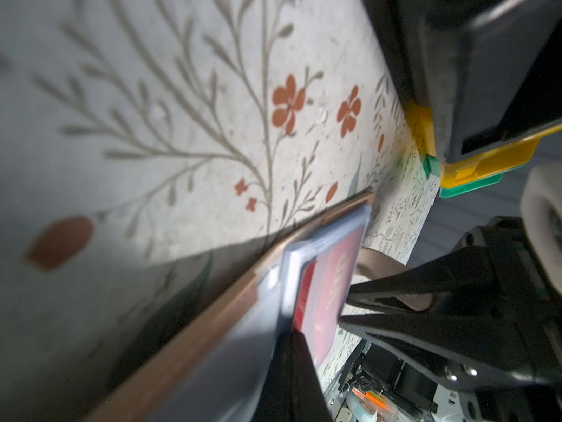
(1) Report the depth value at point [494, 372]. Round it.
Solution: around 4 inches
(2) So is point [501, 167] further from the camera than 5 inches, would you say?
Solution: yes
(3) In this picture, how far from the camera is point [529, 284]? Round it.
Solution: around 4 inches
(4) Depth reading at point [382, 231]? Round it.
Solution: around 9 inches
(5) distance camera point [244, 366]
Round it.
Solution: around 3 inches
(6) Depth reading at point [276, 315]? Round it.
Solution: around 3 inches
